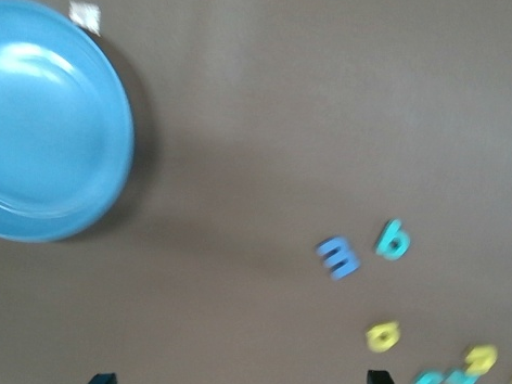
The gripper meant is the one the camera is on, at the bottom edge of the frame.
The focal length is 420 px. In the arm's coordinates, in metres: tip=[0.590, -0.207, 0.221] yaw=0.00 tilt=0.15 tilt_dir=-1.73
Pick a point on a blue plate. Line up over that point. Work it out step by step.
Blue plate: at (18, 119)
Going straight down, the gripper lands at: (266, 228)
Gap right in the image ≈ -0.215 m
Gap up in the image ≈ 0.102 m
Image right, in the arm's axes = (cos(yaw), sin(yaw)) = (cos(0.00), sin(0.00)) = (1.000, 0.000)
Image up, in the arm's axes = (-sin(yaw), cos(yaw)) = (0.000, 1.000)
Move = gap right × image right + gap up × image up = -0.215 × (1.000, 0.000) + 0.102 × (0.000, 1.000) = (-0.215, 0.102) m
Target = tip + move = (0.590, -0.207) + (-0.215, 0.102) = (0.375, -0.105) m
Distance to move = √((-0.215)² + 0.102²) = 0.238 m
Lined up to begin with (within 0.02 m)? 0.238 ≥ 0.02, so no
